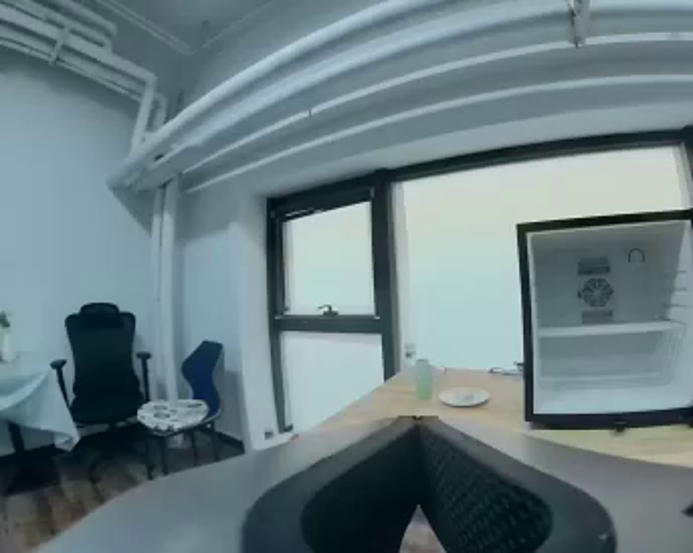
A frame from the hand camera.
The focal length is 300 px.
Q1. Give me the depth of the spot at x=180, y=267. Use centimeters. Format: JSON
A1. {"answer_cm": 229.8}

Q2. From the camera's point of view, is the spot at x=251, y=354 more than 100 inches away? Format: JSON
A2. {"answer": false}

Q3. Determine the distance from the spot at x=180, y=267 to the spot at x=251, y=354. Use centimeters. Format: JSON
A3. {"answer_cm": 91.7}

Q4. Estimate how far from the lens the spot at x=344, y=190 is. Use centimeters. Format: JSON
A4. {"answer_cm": 184.7}

